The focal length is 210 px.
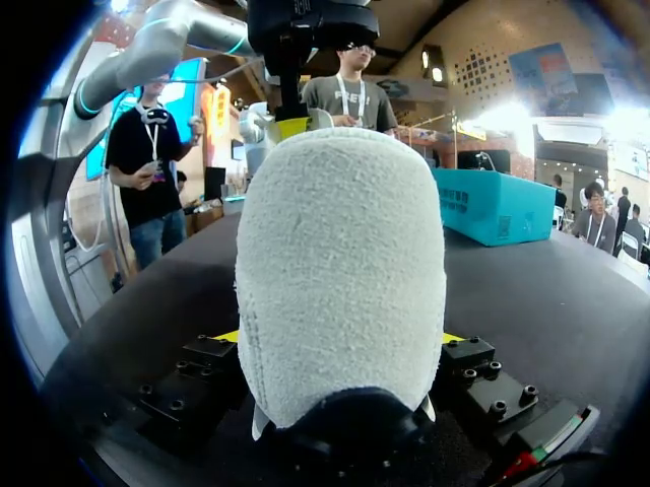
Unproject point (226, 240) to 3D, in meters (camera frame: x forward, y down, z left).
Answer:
(0.414, -0.019, 0.242)

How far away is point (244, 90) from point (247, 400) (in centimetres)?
624.5

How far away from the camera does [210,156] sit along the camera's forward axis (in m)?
3.663

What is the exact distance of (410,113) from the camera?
5.103m

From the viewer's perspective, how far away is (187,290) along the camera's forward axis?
0.712 feet

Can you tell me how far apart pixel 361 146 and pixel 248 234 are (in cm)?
3.6

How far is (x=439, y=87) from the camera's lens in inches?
170.27

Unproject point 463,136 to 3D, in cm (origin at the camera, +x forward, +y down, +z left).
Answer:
(473.6, -324.1, -354.3)

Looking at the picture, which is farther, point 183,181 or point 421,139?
point 421,139

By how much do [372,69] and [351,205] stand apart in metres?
6.470

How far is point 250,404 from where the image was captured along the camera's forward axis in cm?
9.5

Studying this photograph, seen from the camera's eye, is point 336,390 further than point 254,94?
No

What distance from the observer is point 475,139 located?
4542 millimetres

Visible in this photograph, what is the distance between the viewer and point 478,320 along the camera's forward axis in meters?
0.160

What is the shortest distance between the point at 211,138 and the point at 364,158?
16.612 ft

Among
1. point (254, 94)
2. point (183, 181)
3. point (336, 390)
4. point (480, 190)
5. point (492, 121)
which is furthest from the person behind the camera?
point (254, 94)

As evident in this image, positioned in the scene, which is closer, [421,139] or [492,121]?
[492,121]

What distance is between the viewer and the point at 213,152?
369.9 centimetres

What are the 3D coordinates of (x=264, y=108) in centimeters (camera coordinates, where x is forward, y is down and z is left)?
(148.5, -123.8, 65.6)

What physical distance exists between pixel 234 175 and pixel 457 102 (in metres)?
6.257

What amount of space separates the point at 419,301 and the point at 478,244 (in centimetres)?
39.1

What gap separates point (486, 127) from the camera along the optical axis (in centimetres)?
391.4

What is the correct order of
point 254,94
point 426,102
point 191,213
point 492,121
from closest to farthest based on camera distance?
point 191,213, point 492,121, point 254,94, point 426,102
